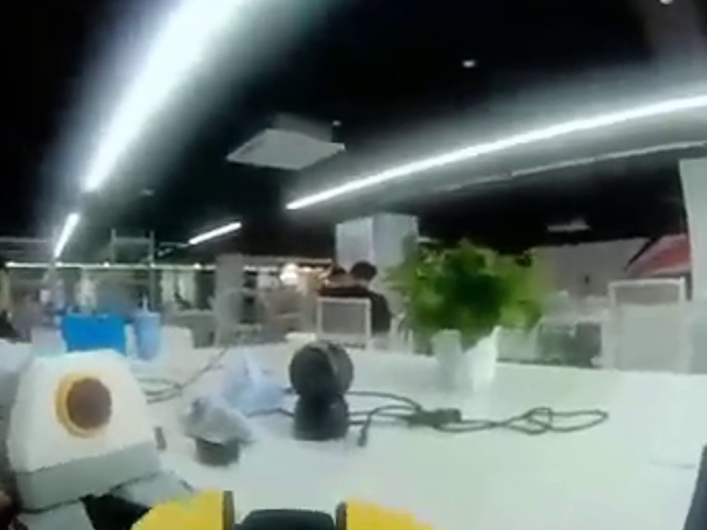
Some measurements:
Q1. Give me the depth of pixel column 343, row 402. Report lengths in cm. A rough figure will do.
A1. about 60 cm

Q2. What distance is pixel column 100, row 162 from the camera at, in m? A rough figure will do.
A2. about 3.87 m

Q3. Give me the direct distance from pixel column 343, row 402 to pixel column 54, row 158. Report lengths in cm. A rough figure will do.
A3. about 455 cm

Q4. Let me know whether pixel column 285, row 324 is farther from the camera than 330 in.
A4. no

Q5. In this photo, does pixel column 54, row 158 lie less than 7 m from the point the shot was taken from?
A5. yes

